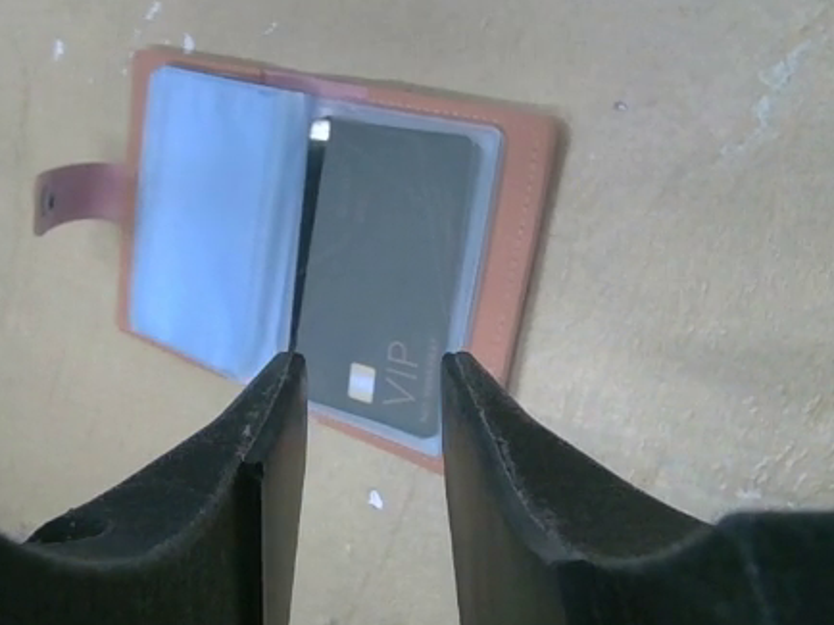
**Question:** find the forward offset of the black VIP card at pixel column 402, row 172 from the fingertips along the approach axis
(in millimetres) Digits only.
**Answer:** 90

